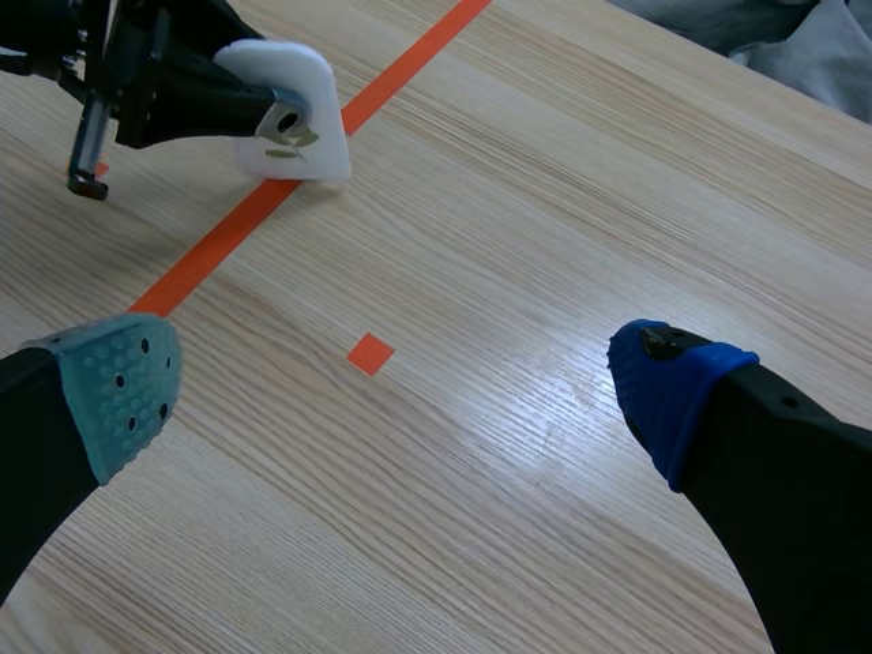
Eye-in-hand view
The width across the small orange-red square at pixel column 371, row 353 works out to 1.9 cm.
